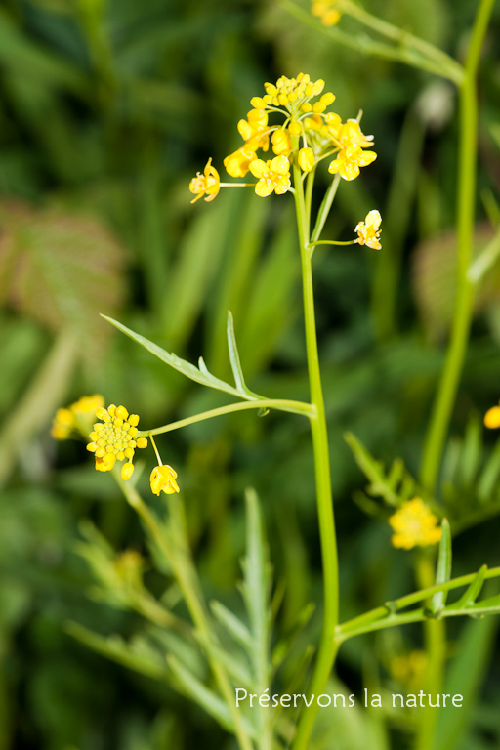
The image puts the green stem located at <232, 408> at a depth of 5.6 in.
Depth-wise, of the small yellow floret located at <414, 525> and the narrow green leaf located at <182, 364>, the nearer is the narrow green leaf.
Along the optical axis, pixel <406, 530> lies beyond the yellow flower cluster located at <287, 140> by 2.2 in.
